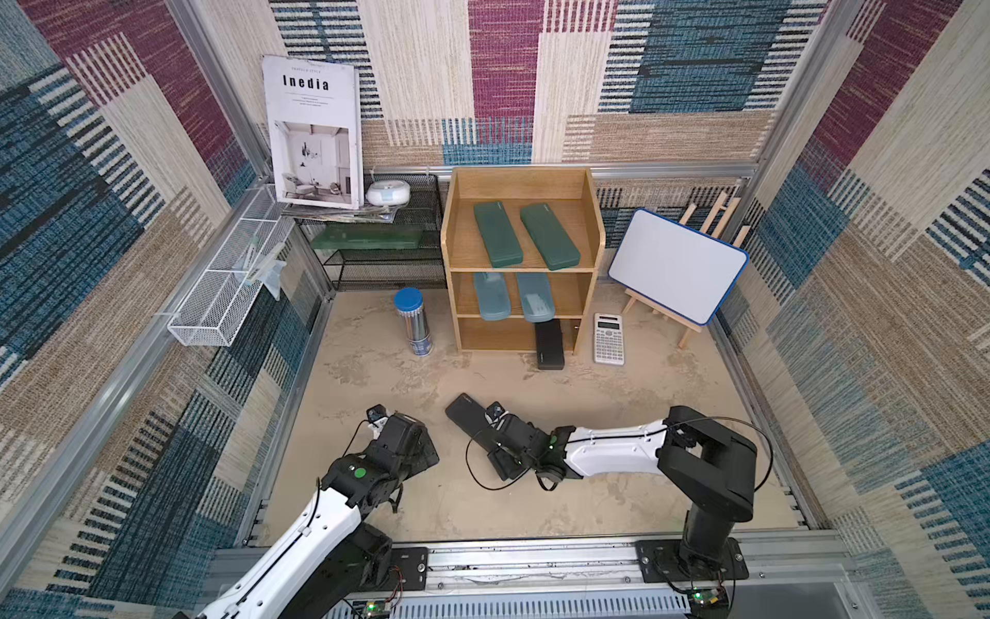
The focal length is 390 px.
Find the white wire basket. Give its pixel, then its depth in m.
(213, 307), 0.722 m
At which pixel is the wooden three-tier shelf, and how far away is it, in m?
(524, 246), 0.853 m
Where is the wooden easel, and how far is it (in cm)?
(687, 327), 103.2 cm
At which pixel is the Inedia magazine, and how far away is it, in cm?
(316, 104), 77.3 cm
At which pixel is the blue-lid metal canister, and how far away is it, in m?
(409, 300), 0.935 m
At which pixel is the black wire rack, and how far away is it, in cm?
(349, 269), 120.2 cm
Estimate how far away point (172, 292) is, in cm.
68.1
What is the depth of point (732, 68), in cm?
80.6
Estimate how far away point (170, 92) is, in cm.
68.7
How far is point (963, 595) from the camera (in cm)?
57.4
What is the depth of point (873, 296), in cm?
69.2
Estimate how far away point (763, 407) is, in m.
0.997
